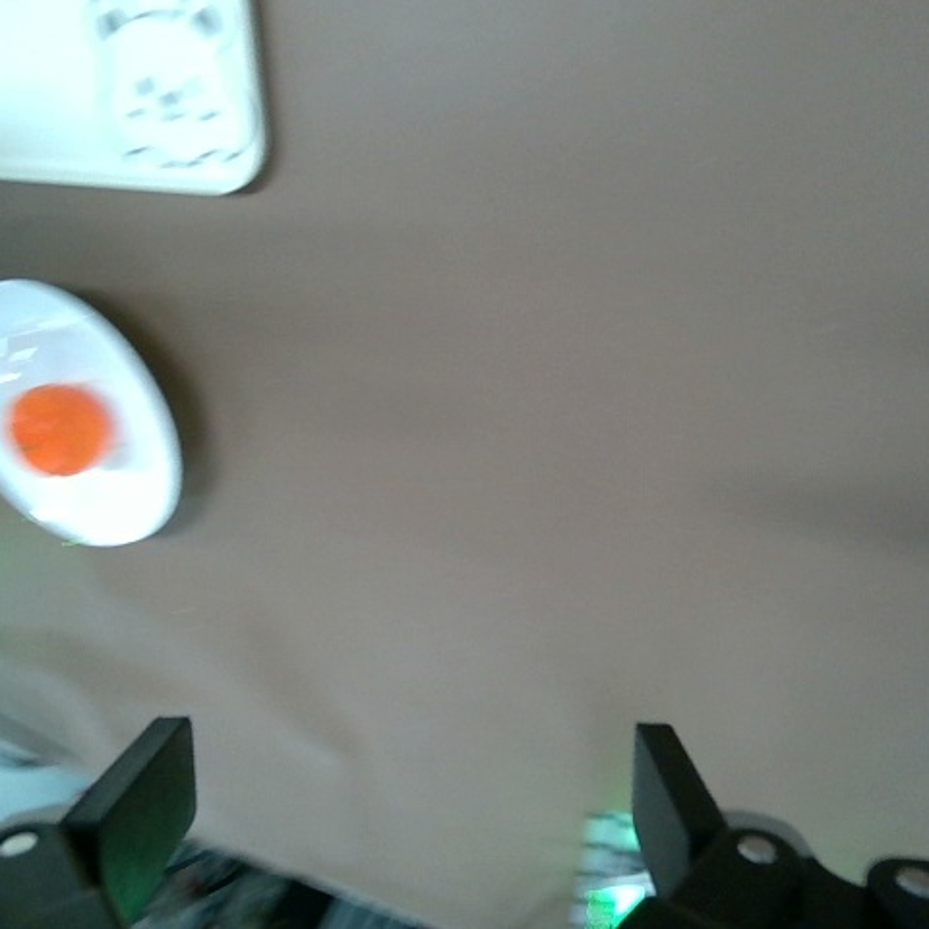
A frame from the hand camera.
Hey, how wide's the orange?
roughly 86 millimetres

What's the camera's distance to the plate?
roughly 631 millimetres

